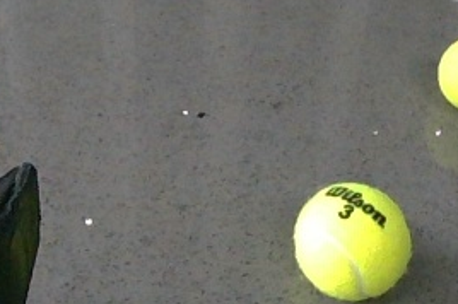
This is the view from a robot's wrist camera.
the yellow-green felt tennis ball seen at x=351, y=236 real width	6.6 centimetres
